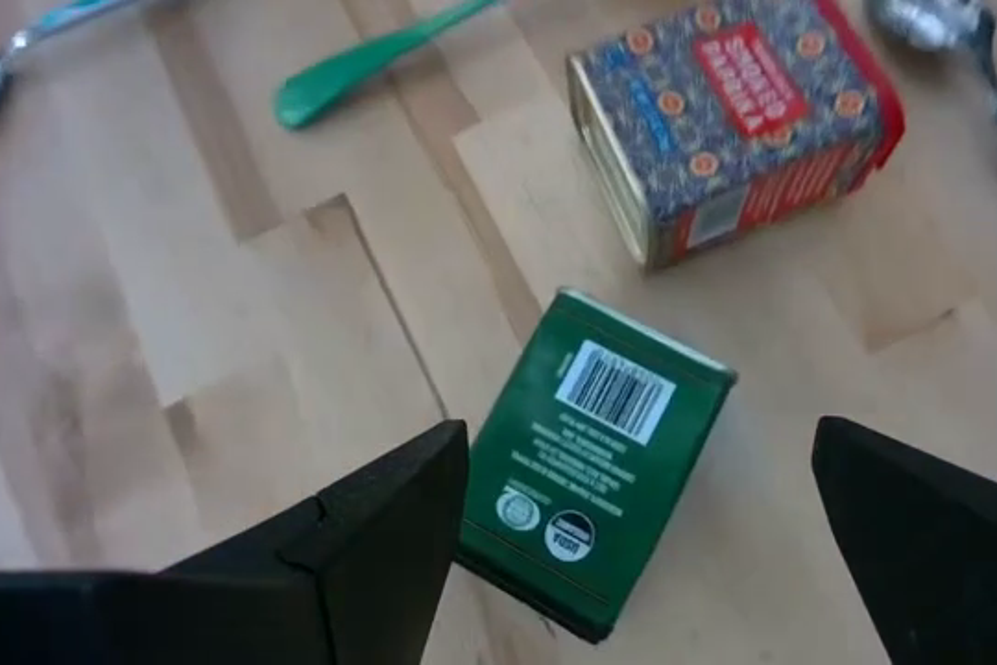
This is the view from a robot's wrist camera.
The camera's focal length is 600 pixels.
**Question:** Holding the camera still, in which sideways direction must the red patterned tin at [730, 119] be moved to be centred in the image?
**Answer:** Left.

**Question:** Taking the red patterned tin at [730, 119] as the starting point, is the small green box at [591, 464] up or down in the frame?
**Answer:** Down.

